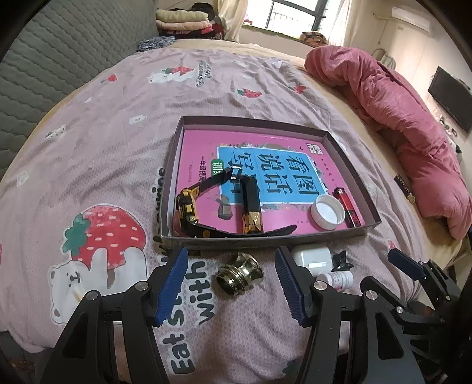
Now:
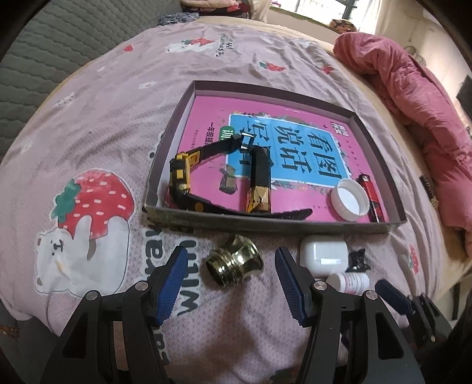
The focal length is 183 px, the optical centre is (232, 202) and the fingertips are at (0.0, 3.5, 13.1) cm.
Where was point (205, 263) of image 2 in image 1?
[215, 278]
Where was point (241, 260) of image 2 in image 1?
[246, 272]
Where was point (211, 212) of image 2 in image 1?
[217, 237]
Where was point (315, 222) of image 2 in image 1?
[299, 235]
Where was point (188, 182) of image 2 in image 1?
[195, 214]
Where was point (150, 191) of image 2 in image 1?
[163, 224]
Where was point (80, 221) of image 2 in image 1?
[95, 253]
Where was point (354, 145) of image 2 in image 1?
[329, 162]
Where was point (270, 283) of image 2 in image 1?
[269, 289]
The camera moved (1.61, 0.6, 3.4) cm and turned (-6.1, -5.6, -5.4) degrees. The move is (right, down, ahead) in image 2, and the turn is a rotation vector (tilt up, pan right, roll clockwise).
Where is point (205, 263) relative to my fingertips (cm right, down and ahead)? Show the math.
Match in image 1: (215, 278)
Lens distortion: small
Corrected for the turn = (215, 278) rotated by (6.1, 5.6, 5.4) degrees = (227, 255)
Parallax in x = 227 − 205 = 22 px
Pixels from centre = 227 − 232 = -5 px
Depth = (focal length × move right − pixels from centre × move ahead) ÷ parallax = (183 × 1.61 − (-5) × 3.4) ÷ 22 = (294.63 − (-17)) ÷ 22 = 311.63 ÷ 22 = 14.2 cm
Right of the camera ≈ -2.3 cm
Down from the camera ≈ 4.9 cm
From the fingertips = (right, down, depth) − fingertips = (-2.3, 4.9, 14.2) − (0.0, 3.5, 13.1) = (-2.3, 1.4, 1.1) cm
Between the fingers? maybe
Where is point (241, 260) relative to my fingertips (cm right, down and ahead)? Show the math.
Match in image 1: (246, 272)
Lens distortion: small
Corrected for the turn = (246, 272) rotated by (6.1, 5.6, 5.4) degrees = (258, 253)
Parallax in x = 258 − 241 = 17 px
Pixels from centre = 258 − 232 = 26 px
Depth = (focal length × move right − pixels from centre × move ahead) ÷ parallax = (183 × 1.61 − 26 × 3.4) ÷ 17 = (294.63 − 88.4) ÷ 17 = 206.23 ÷ 17 = 12.1 cm
Right of the camera = (x − centre x) × depth ÷ focal length = (241 − 232) × 12.1 ÷ 183 = 0.6 cm
Down from the camera = (y − centre y) × depth ÷ focal length = (260 − 202) × 12.1 ÷ 183 = 3.8 cm
From the fingertips = (right, down, depth) − fingertips = (0.6, 3.8, 12.1) − (0.0, 3.5, 13.1) = (0.6, 0.3, -1.0) cm
Between the fingers? yes
